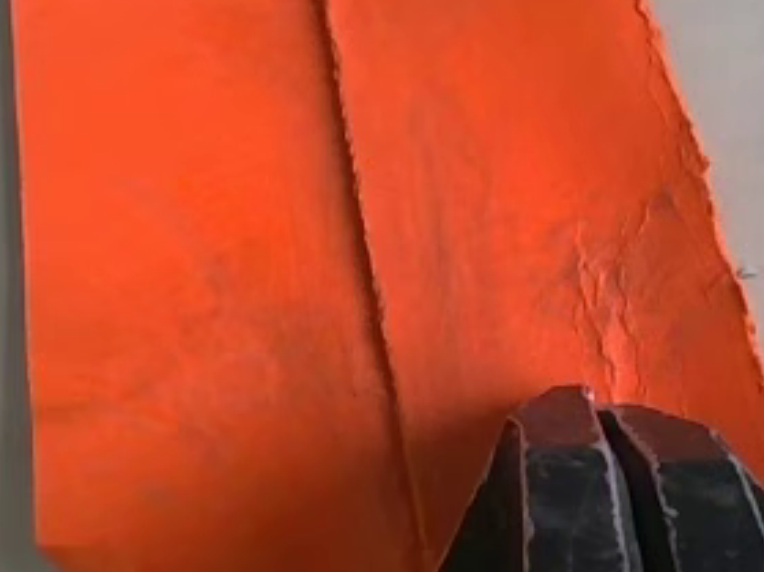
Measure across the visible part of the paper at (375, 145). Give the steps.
Real span ≈ 7.3 cm
Endpoints: (25, 258), (661, 54)
Span in the image = √((661 − 25)² + (258 − 54)²) = 668 px
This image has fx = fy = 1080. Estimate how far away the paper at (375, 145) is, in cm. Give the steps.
Depth = focal length × real span / span in the image = 1080 × 7.3 / 668 = 11.8 cm
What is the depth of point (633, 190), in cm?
11.8
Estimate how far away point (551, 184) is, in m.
0.118
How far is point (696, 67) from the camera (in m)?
0.126
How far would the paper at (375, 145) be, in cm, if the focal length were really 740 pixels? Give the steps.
Depth = focal length × real span / span in the image = 740 × 7.3 / 668 = 8.1 cm
